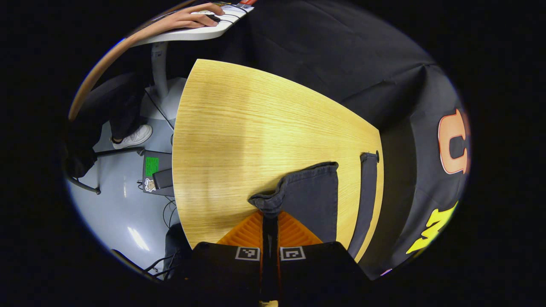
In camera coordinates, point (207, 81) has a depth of 12.3 centimetres.
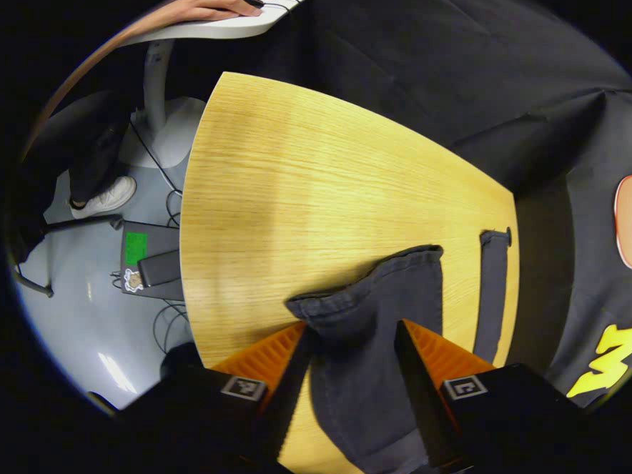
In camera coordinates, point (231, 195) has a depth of 13.2 centimetres.
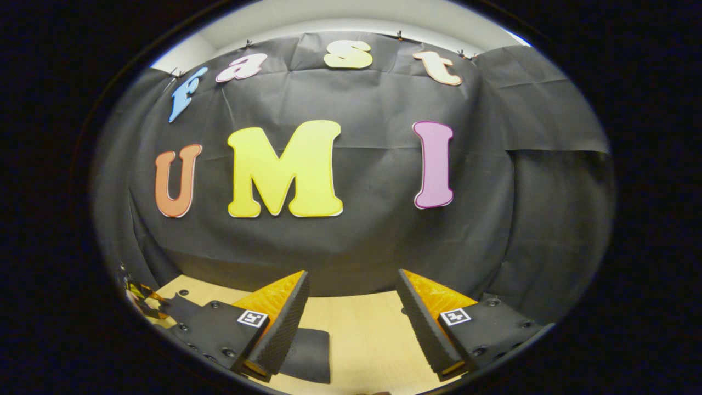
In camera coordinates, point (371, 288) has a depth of 60.5 centimetres.
